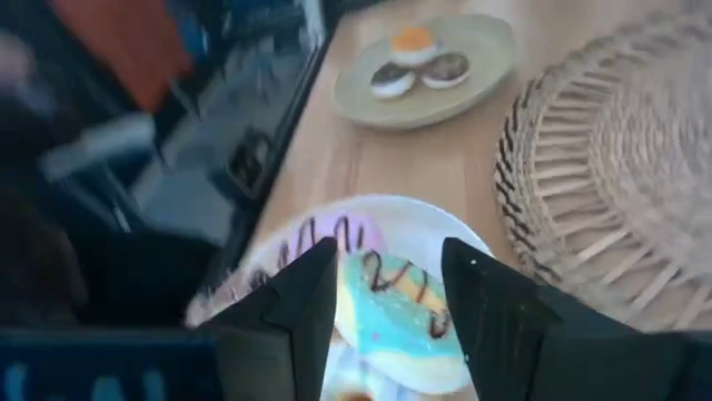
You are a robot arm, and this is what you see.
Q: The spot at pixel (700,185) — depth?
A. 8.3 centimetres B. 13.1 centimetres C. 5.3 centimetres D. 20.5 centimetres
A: D
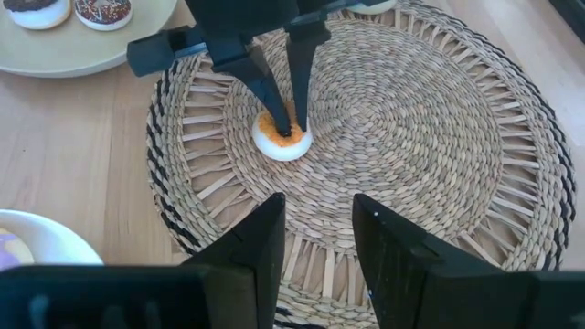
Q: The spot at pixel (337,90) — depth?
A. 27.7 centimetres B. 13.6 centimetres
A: A
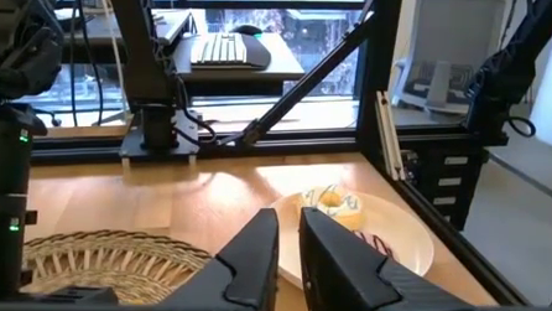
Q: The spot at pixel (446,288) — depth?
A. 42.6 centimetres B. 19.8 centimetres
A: A
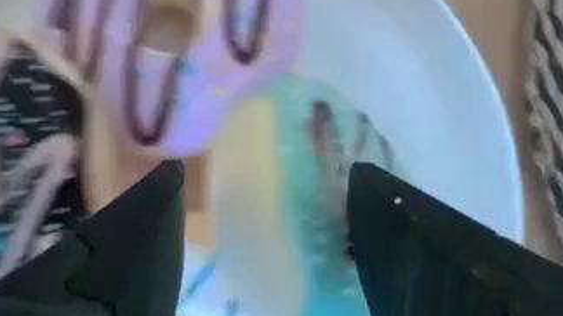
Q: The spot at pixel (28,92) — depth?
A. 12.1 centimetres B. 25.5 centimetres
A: A
